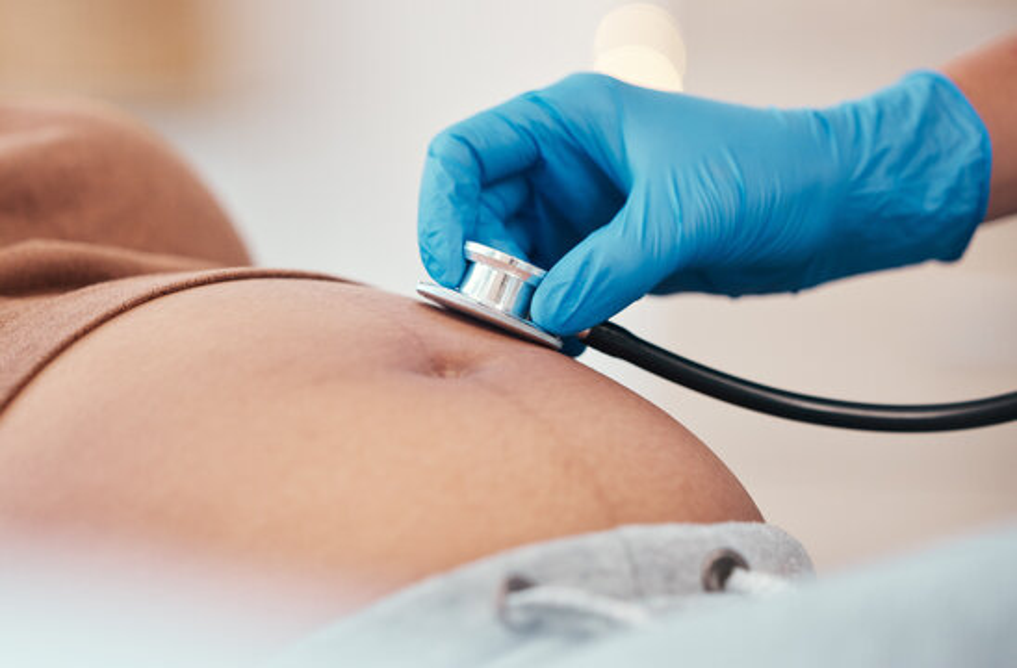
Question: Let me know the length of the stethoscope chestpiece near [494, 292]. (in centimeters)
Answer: Probably 4.2cm.

